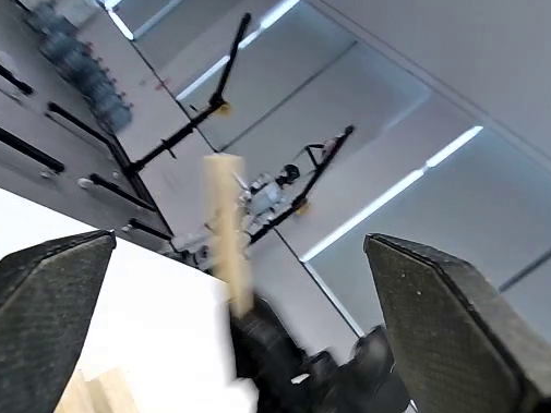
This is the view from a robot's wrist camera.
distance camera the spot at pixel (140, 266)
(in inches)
23.5 in.

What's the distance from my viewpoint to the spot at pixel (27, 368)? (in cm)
5.7 cm.

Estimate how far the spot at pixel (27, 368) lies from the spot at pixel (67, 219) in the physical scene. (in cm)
51.6 cm.

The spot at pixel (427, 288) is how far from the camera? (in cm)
7.2 cm.

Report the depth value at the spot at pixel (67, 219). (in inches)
19.4 in.

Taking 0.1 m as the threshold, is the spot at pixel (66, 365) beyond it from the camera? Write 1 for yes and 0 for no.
0

